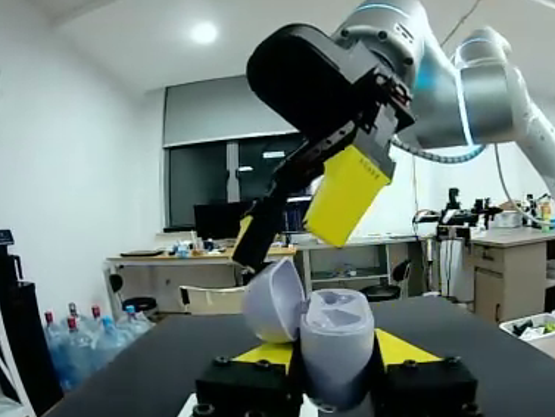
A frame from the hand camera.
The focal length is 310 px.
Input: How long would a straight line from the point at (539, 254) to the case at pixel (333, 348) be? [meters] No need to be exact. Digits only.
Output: 2.0
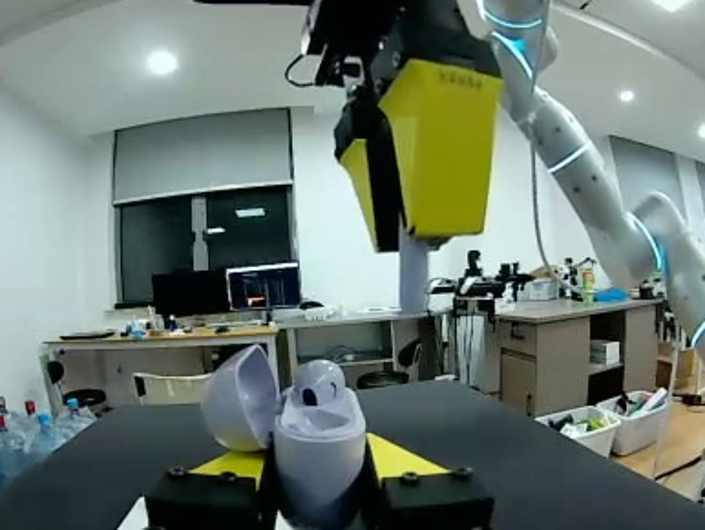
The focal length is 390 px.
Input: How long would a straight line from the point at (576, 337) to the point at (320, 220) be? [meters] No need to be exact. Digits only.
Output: 2.0
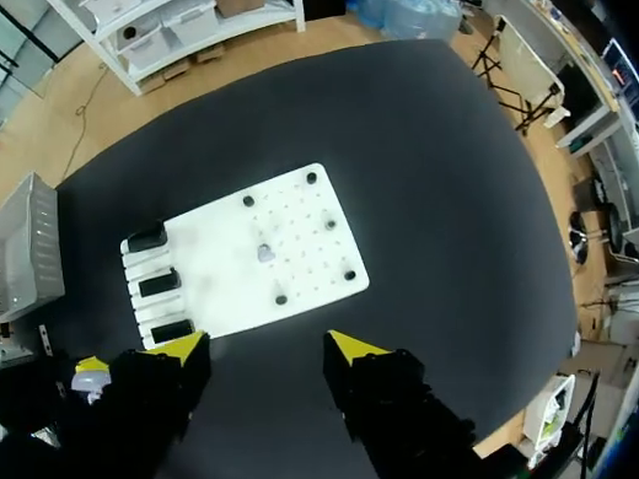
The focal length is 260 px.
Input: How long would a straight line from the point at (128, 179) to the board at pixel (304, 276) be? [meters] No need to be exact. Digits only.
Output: 0.3
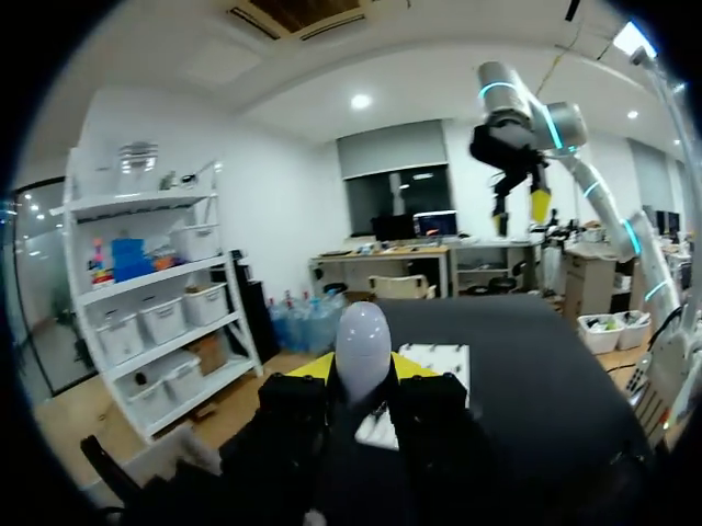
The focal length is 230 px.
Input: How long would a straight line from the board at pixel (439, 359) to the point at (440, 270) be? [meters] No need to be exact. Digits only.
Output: 2.1
